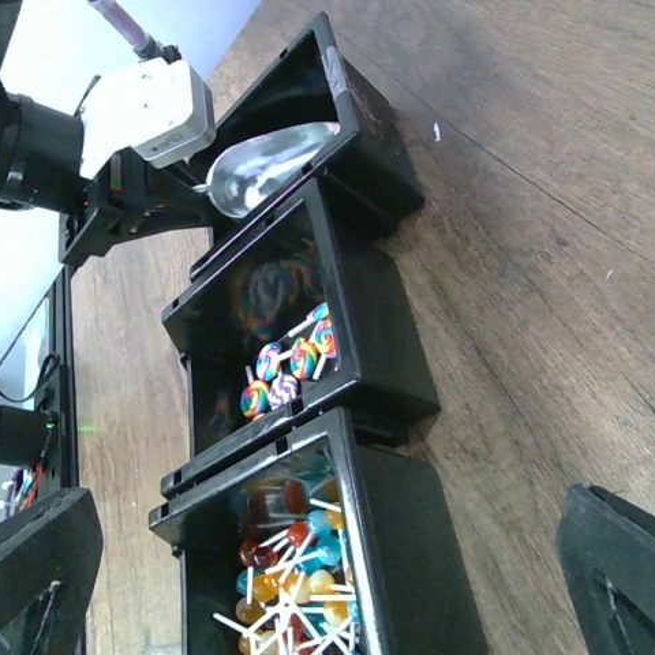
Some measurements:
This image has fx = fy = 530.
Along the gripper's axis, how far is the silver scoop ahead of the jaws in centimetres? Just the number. 29.8
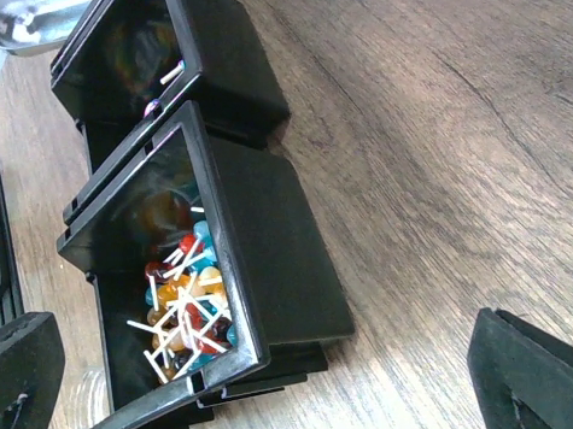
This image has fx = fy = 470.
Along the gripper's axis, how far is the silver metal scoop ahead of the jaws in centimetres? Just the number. 33.7
